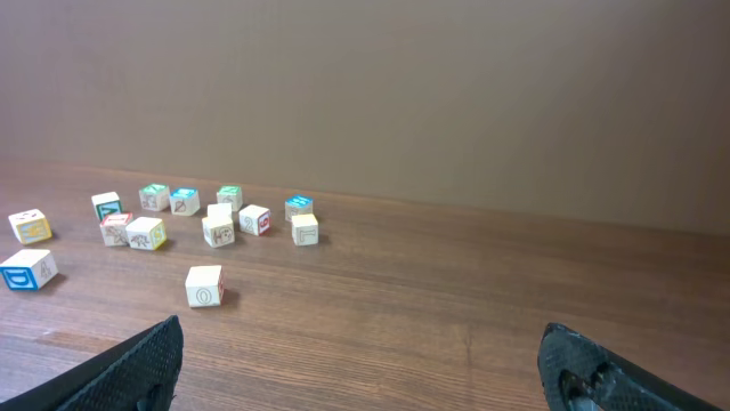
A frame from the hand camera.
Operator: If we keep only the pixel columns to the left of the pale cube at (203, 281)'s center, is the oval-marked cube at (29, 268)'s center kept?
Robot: yes
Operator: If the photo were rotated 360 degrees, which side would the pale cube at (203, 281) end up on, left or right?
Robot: left
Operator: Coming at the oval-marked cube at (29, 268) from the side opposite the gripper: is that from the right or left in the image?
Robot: left
